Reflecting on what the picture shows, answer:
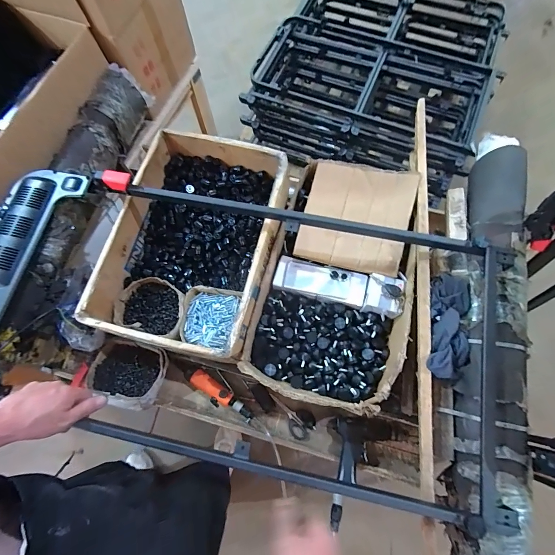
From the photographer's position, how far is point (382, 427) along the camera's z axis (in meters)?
0.72

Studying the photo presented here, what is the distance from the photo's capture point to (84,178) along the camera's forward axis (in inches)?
26.74

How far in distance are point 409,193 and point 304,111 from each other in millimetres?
904

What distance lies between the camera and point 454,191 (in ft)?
2.58

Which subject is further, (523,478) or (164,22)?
(164,22)

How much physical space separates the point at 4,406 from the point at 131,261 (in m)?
0.39

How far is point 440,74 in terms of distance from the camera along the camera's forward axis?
1.43m

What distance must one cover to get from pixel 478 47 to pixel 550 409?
6.456ft

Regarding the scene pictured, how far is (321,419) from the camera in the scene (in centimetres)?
75.1

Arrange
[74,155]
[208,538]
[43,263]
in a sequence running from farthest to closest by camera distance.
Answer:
[74,155], [43,263], [208,538]

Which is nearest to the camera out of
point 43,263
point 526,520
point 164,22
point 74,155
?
point 526,520

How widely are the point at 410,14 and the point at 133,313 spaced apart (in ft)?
6.53

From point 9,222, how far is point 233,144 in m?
0.51

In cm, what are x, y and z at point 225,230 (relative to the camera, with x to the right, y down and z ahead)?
(-13.3, -12.2, 79.5)

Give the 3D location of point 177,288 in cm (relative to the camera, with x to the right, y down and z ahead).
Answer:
(-25.0, 2.9, 76.5)

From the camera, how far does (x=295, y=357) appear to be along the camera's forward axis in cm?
71.8

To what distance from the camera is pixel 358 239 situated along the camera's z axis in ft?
2.39

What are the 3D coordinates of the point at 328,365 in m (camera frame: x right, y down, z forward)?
(0.122, 0.208, 0.707)

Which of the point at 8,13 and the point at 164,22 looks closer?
the point at 8,13

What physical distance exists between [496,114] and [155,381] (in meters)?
2.40

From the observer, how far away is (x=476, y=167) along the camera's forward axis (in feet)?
2.55

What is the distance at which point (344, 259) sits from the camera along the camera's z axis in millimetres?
740

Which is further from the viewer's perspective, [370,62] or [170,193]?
[370,62]
